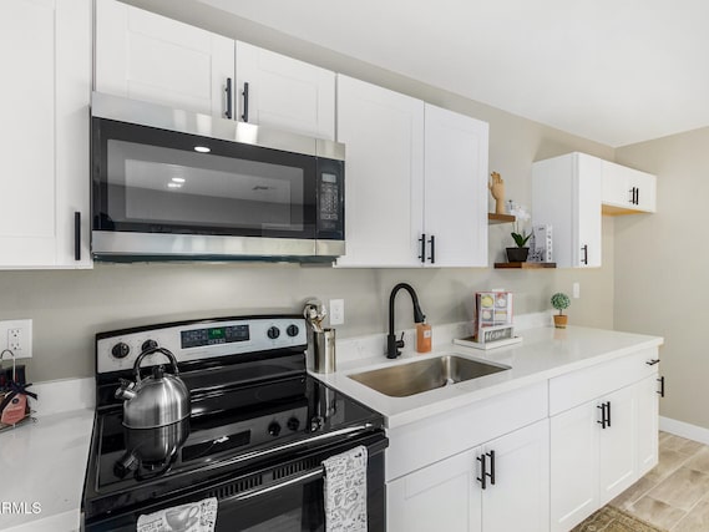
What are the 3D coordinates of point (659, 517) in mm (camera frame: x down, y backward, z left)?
(1396, -2170, -1691)

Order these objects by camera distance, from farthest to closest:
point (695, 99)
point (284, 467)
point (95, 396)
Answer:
1. point (695, 99)
2. point (95, 396)
3. point (284, 467)

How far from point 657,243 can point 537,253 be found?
1.35 meters

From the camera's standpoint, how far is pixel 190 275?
1512mm

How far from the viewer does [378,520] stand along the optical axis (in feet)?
3.88

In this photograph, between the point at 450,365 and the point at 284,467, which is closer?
the point at 284,467

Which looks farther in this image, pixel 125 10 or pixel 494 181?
pixel 494 181

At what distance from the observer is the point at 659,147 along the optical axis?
10.5ft

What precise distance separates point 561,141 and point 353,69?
192 cm

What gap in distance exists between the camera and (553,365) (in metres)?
1.80

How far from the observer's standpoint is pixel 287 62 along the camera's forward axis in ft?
4.59

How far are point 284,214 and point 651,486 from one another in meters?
2.87

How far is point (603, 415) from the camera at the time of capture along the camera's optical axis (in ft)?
6.70

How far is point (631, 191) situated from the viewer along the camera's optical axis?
3032mm

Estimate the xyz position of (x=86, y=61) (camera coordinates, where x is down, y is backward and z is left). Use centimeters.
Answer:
(-56, -106, 73)

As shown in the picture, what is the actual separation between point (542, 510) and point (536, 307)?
1.42 m

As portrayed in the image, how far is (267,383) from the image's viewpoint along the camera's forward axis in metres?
1.55

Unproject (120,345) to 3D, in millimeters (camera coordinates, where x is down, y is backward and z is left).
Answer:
(270, -1309, 793)

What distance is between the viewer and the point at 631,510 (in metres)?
2.24

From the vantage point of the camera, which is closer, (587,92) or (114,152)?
(114,152)

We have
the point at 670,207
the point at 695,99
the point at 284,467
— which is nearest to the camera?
the point at 284,467

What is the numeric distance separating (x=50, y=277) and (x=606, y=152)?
13.1 ft

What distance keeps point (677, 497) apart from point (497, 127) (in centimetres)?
252
